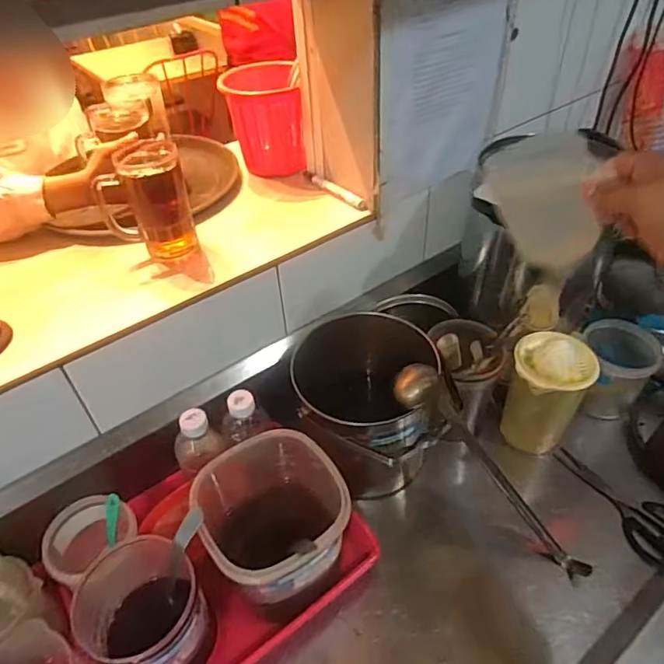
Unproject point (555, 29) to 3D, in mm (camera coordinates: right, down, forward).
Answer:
(362, -489, 846)

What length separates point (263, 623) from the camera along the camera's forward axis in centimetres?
65.0

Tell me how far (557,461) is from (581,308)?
0.804ft

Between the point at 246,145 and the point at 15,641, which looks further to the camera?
the point at 246,145

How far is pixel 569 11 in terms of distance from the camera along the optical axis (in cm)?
83.1

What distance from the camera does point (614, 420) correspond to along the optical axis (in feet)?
2.852

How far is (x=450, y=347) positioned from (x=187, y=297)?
361mm

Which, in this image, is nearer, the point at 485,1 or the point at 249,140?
the point at 485,1

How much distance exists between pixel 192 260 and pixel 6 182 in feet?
0.935

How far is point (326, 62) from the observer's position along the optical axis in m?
0.727

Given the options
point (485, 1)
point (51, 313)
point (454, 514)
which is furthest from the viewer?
point (454, 514)

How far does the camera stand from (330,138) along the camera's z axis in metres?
0.803

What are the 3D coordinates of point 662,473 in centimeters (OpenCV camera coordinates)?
(49.5, 21.2, 78.3)

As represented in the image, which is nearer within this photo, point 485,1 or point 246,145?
point 485,1

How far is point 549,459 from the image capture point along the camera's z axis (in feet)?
2.723

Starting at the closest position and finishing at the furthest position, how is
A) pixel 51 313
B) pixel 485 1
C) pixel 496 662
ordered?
pixel 496 662, pixel 485 1, pixel 51 313

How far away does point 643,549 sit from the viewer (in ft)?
2.363

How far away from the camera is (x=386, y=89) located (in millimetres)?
692

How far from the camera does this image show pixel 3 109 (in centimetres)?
94.0

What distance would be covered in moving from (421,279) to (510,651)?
0.583 metres

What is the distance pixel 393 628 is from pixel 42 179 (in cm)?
78.6

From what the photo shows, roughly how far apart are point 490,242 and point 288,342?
33.8cm

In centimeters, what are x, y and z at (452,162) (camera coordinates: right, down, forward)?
(19.6, -27.7, 85.5)
